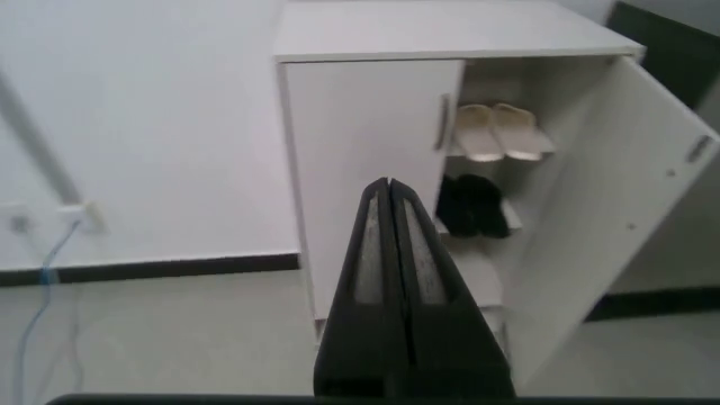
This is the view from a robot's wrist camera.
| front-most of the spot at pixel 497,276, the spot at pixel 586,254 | The spot at pixel 586,254 |
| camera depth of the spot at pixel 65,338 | 105.0 cm |
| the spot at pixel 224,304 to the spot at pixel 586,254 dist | 97.3 cm |
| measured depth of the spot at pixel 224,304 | 113.8 cm |
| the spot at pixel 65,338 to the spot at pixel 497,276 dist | 124.0 cm |
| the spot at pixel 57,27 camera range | 71.2 cm |
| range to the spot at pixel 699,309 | 118.3 cm |
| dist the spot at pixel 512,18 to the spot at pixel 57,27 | 85.1 cm |
